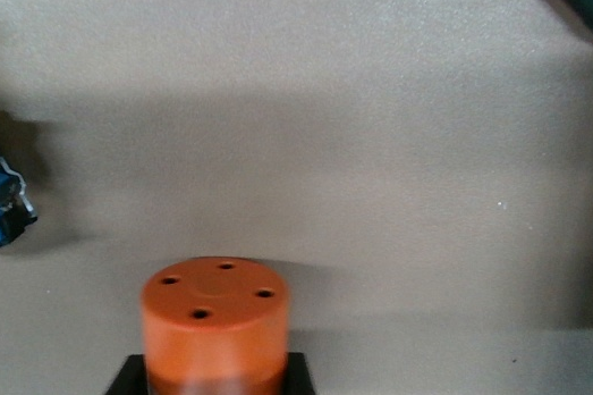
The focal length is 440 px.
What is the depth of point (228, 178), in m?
0.14
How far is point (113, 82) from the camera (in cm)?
13.6
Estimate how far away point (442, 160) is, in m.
0.14
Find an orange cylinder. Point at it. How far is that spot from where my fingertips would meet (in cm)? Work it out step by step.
Where the fingertips would meet: pixel (216, 377), depth ≈ 16.4 cm
Orange cylinder: pixel (213, 311), depth ≈ 12.4 cm
Forward = object depth - fingertip depth = 12.4 - 16.4 = -4.0 cm
Right of the fingertips ≈ 0.2 cm
Down from the fingertips ≈ -3.4 cm
Total distance = √(forward² + right² + down²) = √((-4.0)² + 0.2² + (-3.4)²) = 5.3 cm
